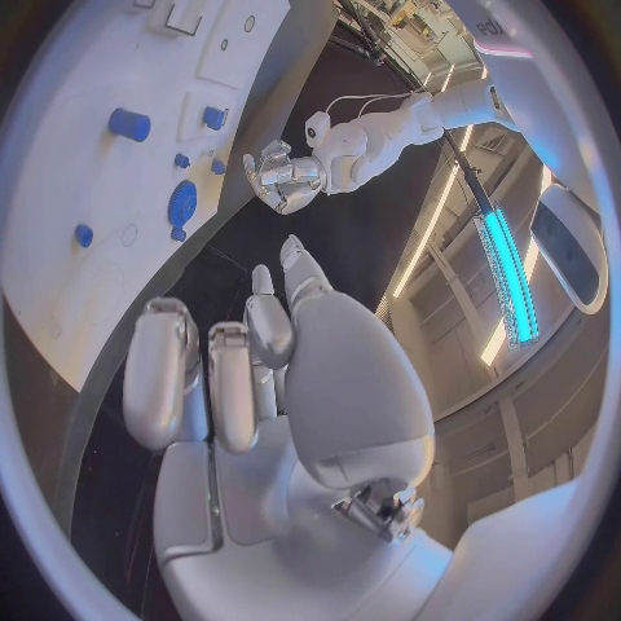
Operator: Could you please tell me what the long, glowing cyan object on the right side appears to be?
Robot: It appears to be a light strip, glowing bright cyan.
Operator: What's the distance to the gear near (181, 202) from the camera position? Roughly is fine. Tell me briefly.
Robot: The camera is 20 centimeters from the gear near (181, 202).
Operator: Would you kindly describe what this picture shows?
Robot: A fisheye view shows a silvery-white robotic hand in the foreground, another white robot arm beyond it, and a pale tabletop holding several blue parts, in an indoor space with bright strip lights.
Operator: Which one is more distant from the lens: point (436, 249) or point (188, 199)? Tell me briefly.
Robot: It would be point (436, 249).
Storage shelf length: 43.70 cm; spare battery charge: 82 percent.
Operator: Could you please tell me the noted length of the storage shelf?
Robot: The storage shelf's noted length is 43.70 cm.
